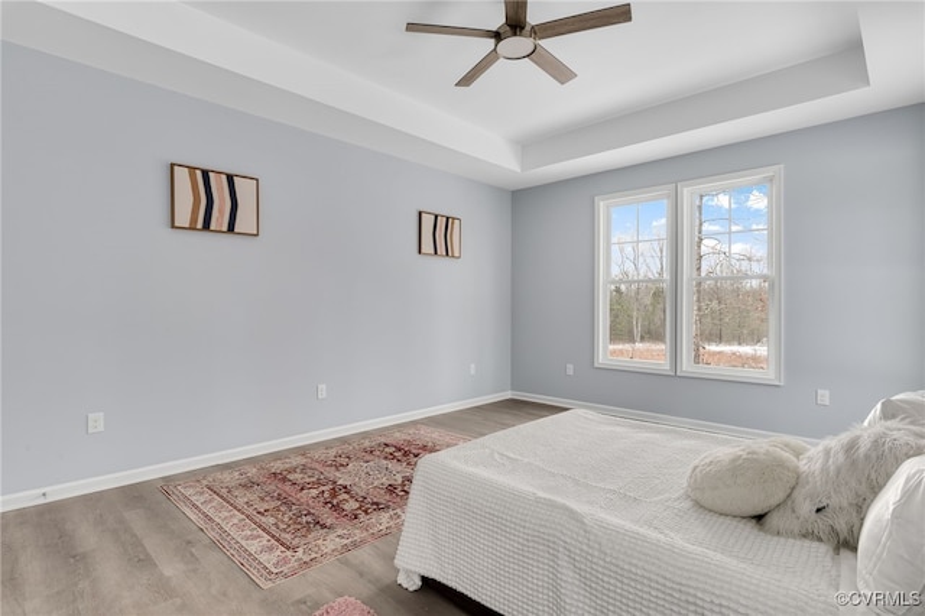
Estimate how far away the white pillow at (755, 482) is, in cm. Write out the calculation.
Edge pixels: (687, 477), (798, 477)
Real size ≈ 33.8 cm
Size in the image = 798 - 687 = 111 px
Focal length ≈ 470 px
Depth = focal length * real size / size in the image = 470 * 33.8 / 111 = 143.1 cm
